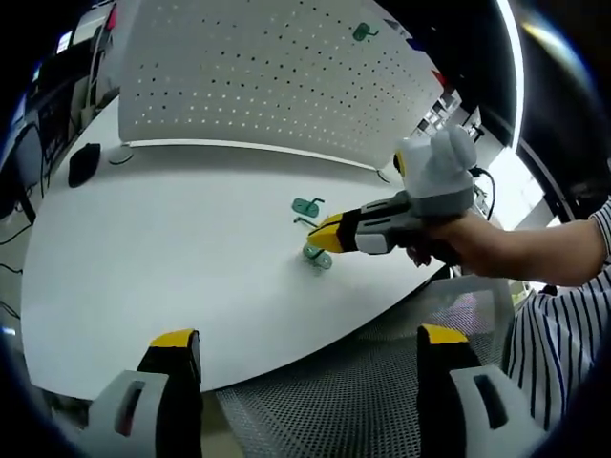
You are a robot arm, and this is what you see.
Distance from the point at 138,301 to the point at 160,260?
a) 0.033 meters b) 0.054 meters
b
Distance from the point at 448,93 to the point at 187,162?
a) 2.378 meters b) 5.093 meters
b
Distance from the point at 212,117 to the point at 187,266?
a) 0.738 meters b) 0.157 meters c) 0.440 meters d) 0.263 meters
d
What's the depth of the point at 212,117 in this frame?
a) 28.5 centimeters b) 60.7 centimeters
a
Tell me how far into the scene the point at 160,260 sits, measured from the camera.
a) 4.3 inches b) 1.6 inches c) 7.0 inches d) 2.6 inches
c
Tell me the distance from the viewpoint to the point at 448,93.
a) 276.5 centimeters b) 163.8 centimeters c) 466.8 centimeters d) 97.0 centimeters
a
